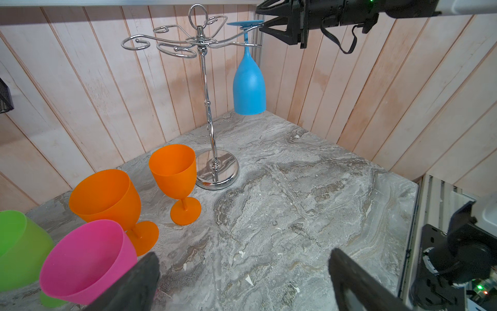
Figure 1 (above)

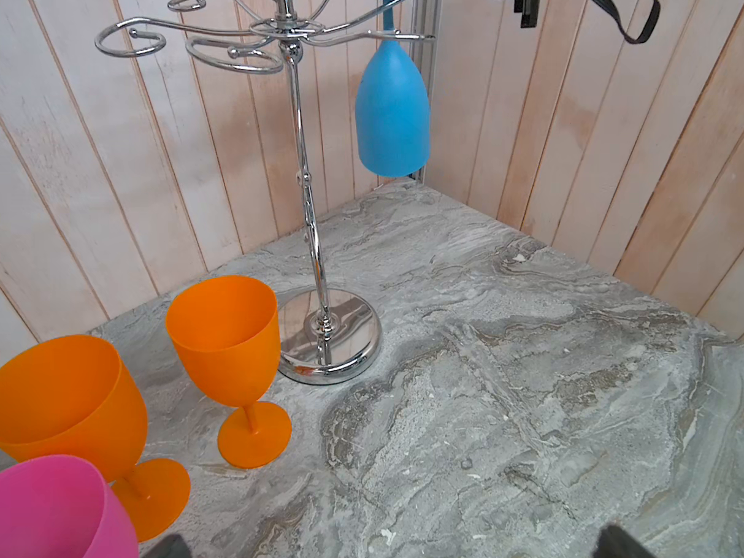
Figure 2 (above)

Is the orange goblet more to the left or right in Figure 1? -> left
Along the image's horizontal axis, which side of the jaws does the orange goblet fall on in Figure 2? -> left
